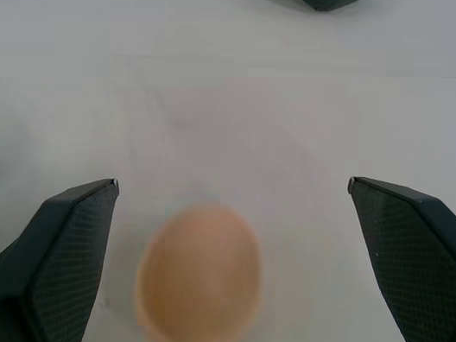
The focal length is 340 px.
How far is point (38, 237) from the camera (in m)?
0.063
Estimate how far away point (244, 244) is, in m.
0.127
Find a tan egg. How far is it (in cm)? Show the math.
Position in the image: (198, 281)
Endpoints: (136, 281), (261, 281)
Span in the image = 261 - 136 = 125 px
Physical span ≈ 4.3 cm
Depth = focal length × physical span / span in the image = 340 × 4.3 / 125 = 11.7 cm
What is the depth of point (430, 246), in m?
0.065
